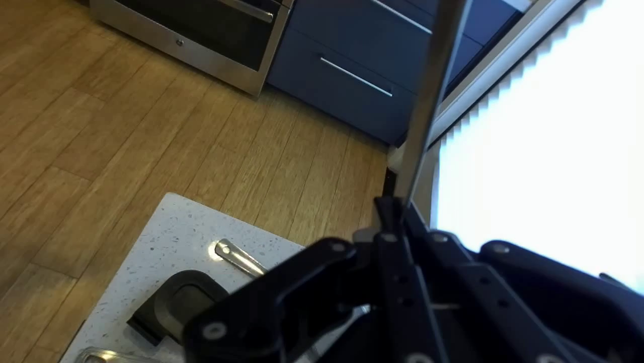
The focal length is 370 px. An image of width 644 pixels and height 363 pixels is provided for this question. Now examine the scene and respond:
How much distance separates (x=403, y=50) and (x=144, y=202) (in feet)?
3.566

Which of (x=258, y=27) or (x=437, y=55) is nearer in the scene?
(x=437, y=55)

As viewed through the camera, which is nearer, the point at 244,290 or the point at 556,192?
the point at 244,290

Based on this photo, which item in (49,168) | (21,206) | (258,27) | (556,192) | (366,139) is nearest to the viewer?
(556,192)

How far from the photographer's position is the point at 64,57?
141.0cm

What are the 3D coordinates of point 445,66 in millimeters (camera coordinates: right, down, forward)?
(35, -34, 108)

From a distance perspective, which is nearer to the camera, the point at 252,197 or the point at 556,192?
the point at 556,192

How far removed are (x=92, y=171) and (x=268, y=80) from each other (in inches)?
31.08

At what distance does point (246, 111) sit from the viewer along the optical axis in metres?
1.642

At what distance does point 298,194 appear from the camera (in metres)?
1.530

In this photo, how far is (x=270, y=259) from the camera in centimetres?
36.7

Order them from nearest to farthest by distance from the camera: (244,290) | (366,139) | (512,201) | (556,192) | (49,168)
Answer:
(244,290) → (556,192) → (512,201) → (49,168) → (366,139)

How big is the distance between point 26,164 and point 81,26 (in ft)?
2.212

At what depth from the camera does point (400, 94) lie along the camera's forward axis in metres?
1.555

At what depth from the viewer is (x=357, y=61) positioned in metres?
1.473

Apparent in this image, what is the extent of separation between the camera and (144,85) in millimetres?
1498

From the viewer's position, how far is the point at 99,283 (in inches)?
42.79

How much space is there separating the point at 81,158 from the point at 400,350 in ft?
4.758

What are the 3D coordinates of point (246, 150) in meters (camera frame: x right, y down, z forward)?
(-0.328, -0.136, 1.542)

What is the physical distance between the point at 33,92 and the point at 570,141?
167.2 centimetres

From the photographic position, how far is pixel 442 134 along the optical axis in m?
1.578

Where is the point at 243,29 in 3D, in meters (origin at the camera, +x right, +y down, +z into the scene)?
(-0.316, -0.589, 1.420)

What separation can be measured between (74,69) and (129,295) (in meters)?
1.454
